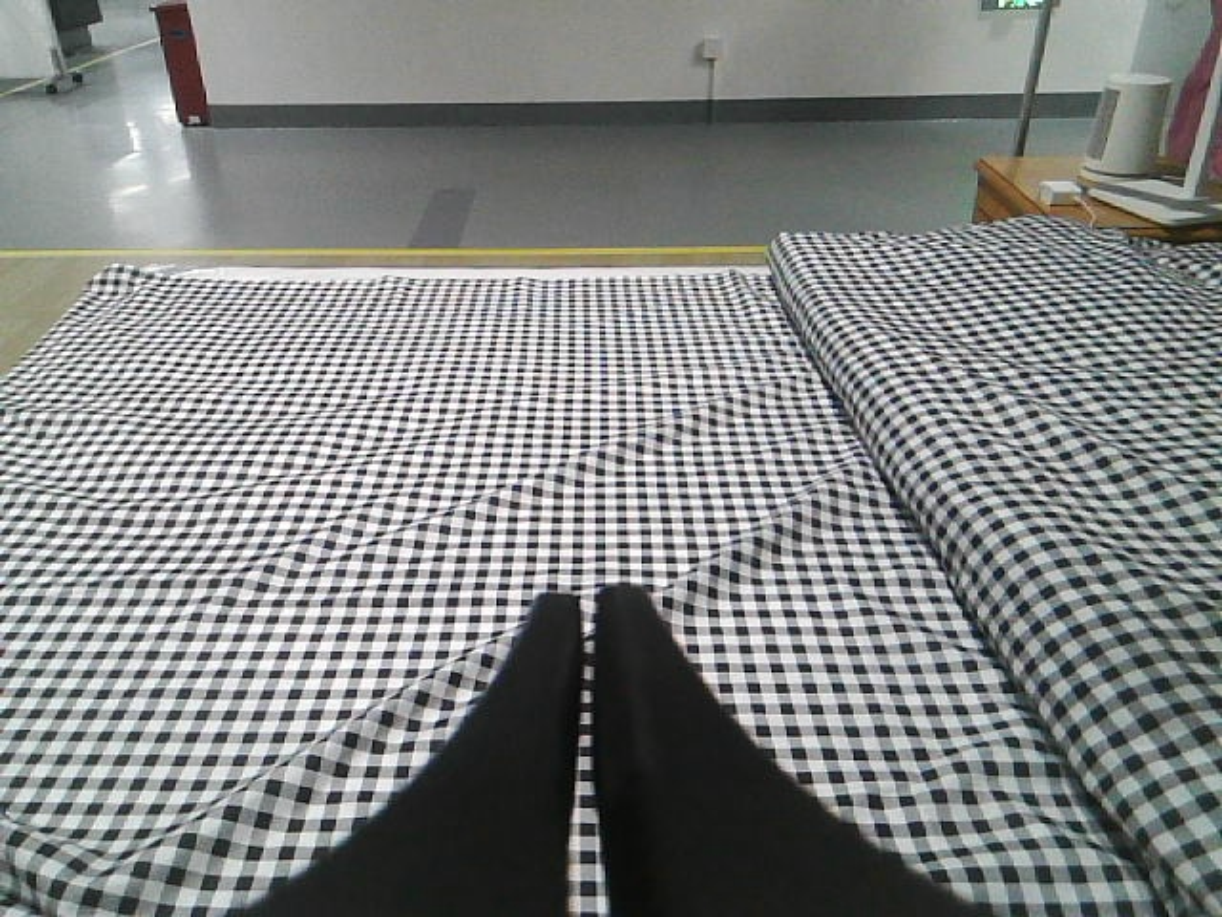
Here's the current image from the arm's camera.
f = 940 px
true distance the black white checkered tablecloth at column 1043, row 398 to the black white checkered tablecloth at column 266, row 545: 75.7cm.
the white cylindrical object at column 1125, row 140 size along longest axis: 18.3cm.
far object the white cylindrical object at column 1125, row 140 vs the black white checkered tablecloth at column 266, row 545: The white cylindrical object.
